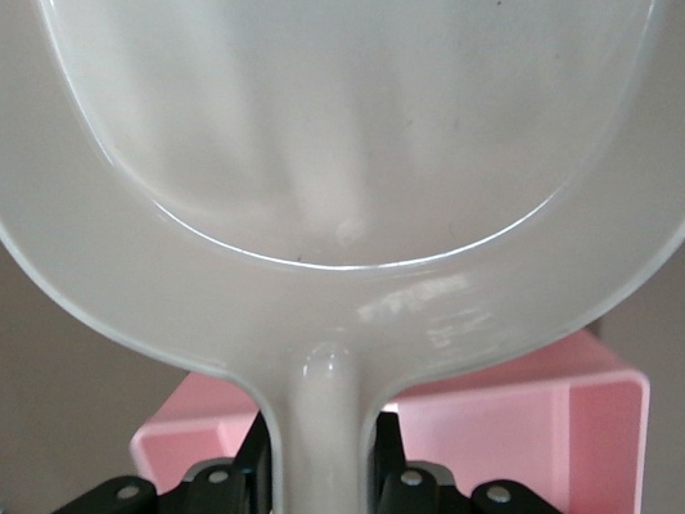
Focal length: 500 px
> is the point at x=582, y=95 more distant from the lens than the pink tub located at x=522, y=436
No.
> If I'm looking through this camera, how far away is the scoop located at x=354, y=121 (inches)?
About 6.5 in.
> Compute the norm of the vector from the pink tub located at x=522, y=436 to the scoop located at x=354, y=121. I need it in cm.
About 35.1 cm.
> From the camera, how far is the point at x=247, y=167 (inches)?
About 6.8 in.
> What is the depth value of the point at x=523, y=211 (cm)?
About 16.2 cm.
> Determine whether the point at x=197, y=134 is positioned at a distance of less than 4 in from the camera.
No.
